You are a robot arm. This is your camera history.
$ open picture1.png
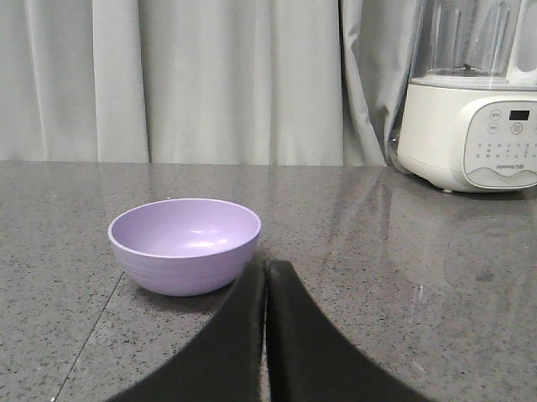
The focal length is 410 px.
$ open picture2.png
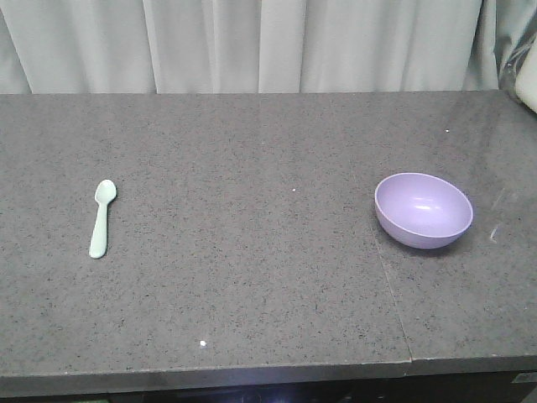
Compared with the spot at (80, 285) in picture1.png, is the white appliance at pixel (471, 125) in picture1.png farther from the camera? Yes
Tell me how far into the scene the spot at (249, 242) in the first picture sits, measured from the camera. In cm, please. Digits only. 35.0
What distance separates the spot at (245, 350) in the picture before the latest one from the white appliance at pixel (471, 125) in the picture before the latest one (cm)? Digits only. 62.7
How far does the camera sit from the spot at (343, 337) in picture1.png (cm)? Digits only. 8.0
